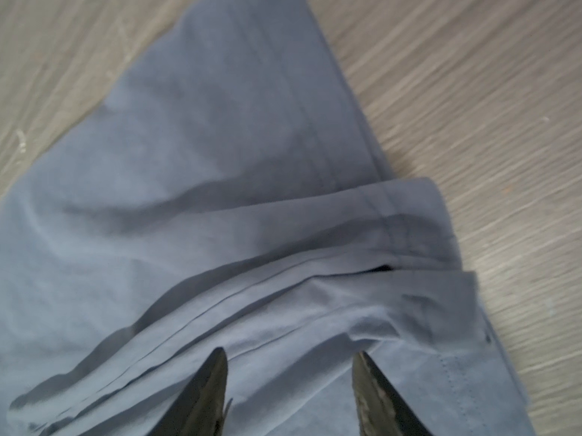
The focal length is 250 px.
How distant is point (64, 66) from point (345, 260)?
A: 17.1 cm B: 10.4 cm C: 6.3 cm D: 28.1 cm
A
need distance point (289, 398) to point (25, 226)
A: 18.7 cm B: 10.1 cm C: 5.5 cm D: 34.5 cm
A
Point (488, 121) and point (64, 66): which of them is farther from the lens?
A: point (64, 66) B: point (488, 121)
A
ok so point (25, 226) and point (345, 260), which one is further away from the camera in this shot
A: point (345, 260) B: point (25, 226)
B
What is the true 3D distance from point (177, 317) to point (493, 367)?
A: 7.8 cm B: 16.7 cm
B
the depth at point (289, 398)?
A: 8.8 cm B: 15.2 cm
B
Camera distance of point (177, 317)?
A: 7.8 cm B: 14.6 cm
B
